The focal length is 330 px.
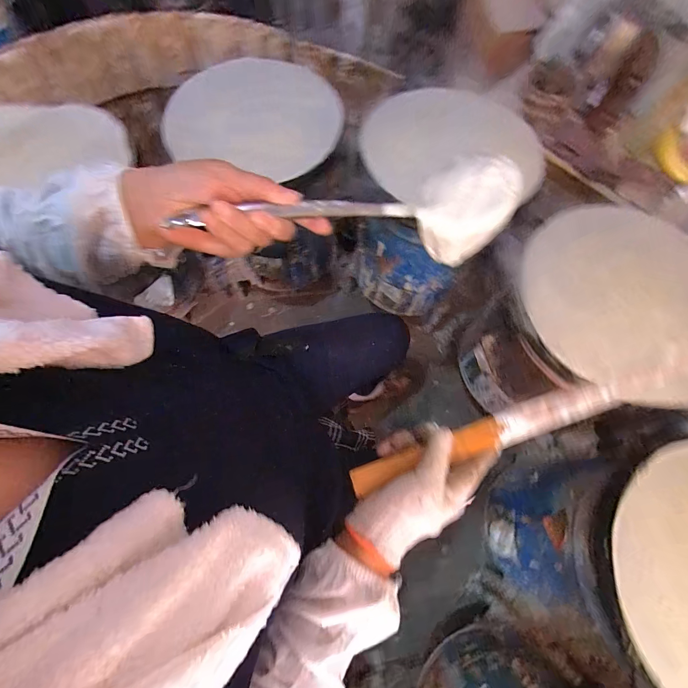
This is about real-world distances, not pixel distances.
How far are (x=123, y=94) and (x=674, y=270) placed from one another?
6.375 ft

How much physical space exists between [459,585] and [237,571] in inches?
44.27

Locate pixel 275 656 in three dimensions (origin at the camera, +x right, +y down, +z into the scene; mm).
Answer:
(-61, 275, 294)

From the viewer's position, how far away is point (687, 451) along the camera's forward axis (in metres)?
0.516

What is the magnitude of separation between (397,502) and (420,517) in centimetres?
2.3

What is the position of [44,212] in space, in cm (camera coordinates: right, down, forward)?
(-28.0, -12.3, 31.2)

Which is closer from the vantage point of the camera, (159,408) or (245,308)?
(159,408)

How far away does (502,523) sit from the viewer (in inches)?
30.58

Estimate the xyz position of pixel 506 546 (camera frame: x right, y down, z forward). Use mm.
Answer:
(366, 455, 750)

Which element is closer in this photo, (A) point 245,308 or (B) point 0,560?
(B) point 0,560

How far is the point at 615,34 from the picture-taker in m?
0.866

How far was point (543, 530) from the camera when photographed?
669 mm

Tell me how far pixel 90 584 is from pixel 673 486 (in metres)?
0.709

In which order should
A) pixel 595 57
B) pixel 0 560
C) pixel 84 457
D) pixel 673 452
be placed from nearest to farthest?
pixel 0 560 → pixel 84 457 → pixel 673 452 → pixel 595 57

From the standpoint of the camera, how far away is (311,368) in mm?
590

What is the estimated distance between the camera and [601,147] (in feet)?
2.917

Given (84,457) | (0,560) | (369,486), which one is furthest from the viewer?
(369,486)

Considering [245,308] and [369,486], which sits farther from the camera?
[245,308]

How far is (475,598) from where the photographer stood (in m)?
0.989

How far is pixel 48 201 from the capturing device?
1.024 feet

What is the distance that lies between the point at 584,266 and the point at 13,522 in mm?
795

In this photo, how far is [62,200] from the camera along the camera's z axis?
12.01 inches

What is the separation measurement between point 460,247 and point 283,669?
0.443m
